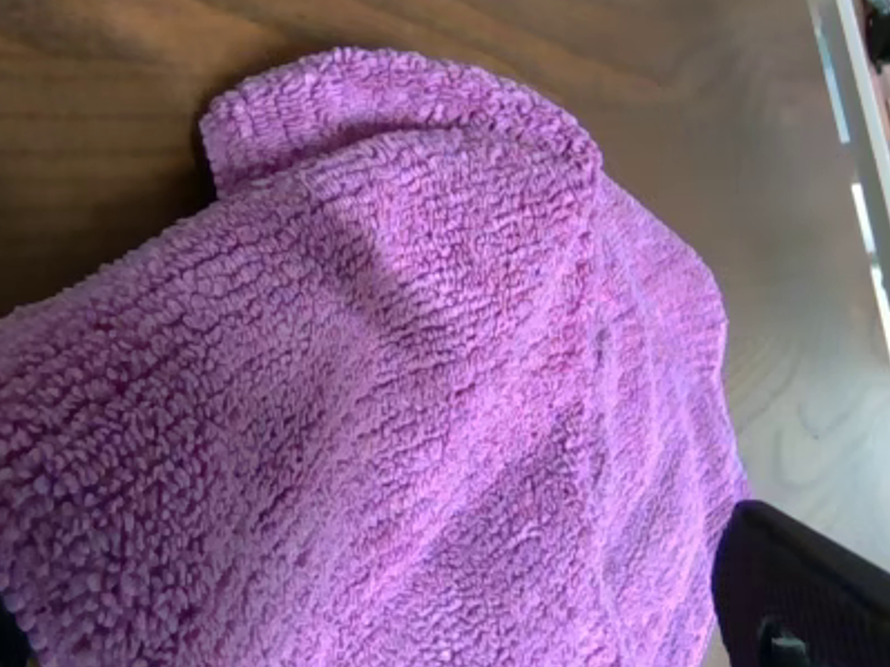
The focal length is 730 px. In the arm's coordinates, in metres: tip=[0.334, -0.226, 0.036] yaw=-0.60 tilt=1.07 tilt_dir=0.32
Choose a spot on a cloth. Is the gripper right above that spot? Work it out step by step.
Cloth: pixel (335, 449)
Spot straight below the gripper: (260, 528)
Offset right in the image ~ 0.018 m
Offset up in the image ~ 0.013 m
Image right, in the arm's axes = (cos(yaw), sin(yaw)) = (cos(-0.60), sin(-0.60)) = (0.825, -0.565)
Image up, in the arm's axes = (-sin(yaw), cos(yaw)) = (0.565, 0.825)
Move = offset right * image right + offset up * image up = 0.018 * (0.825, -0.565) + 0.013 * (0.565, 0.825) = (0.022, 0.001) m
Target = tip + move = (0.334, -0.226) + (0.022, 0.001) = (0.356, -0.225) m
Length of the move = sqrt(0.022**2 + 0.001**2) = 0.022 m
Lined up (within 0.02 m)? 0.022 >= 0.02, so no
